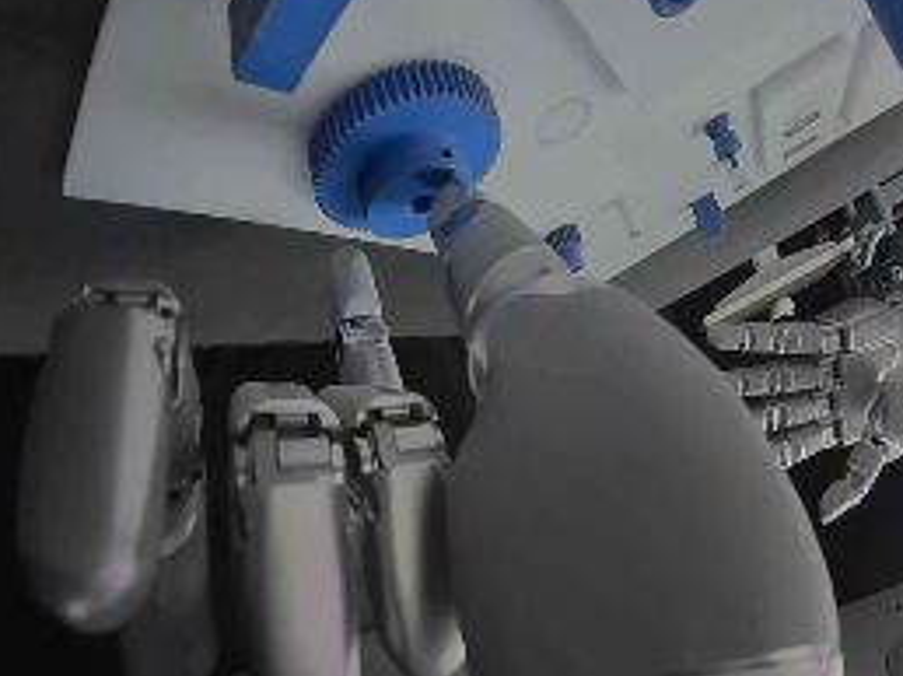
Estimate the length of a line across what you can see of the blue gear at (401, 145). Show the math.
Real size ≈ 5.7 cm
Opposite edges: (325, 213), (480, 77)
Size in the image = sqrt((480 - 325)^2 + (213 - 77)^2) = 206 px
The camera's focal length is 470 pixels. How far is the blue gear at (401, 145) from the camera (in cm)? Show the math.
Distance from the camera = focal length * real size / size in the image = 470 * 5.7 / 206 = 13.0 cm
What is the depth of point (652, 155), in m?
0.216
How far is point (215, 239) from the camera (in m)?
0.157
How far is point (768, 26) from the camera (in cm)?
12.8
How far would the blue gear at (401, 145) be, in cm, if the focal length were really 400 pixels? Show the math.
Distance from the camera = focal length * real size / size in the image = 400 * 5.7 / 206 = 11.1 cm
